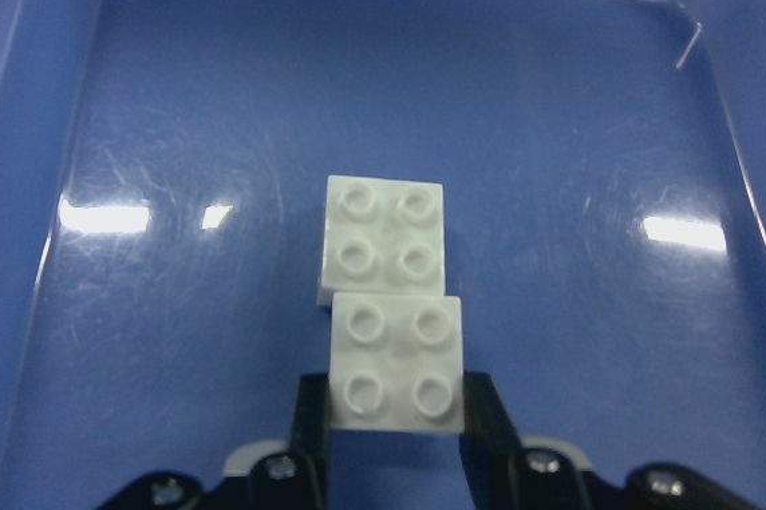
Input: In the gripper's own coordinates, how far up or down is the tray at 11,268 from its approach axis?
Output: It's 0.036 metres up.
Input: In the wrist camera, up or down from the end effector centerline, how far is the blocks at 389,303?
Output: I'd say 0.029 metres up.
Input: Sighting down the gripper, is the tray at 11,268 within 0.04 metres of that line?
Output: no
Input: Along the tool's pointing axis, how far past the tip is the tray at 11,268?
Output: The tray at 11,268: 0.007 metres.
